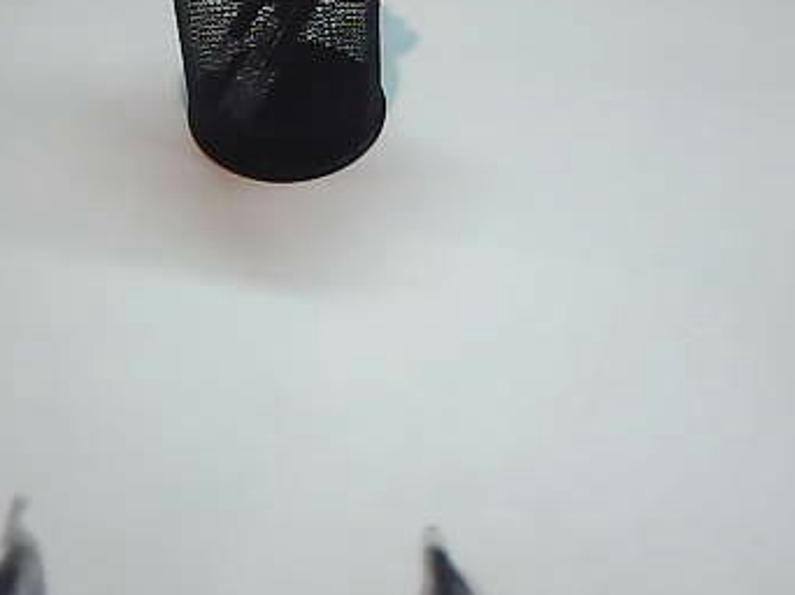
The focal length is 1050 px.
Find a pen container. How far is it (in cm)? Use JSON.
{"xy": [277, 45], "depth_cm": 37.4}
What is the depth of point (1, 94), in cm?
46.0
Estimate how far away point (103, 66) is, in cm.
47.1
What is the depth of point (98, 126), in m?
0.445
